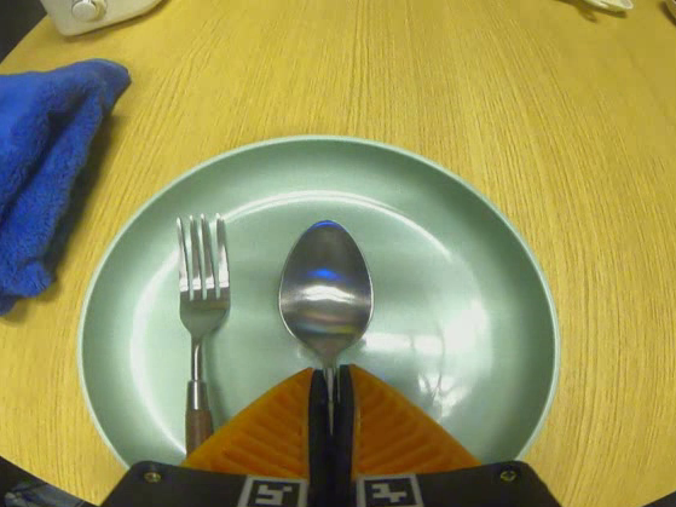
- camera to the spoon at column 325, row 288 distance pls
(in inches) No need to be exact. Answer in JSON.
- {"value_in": 6}
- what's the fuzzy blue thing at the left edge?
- It's a blue cloth or towel.
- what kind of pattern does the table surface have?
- It has a fine streaky wood grain.
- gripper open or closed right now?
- closed, on the spoon handle
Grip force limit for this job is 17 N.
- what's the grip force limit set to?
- 17 N
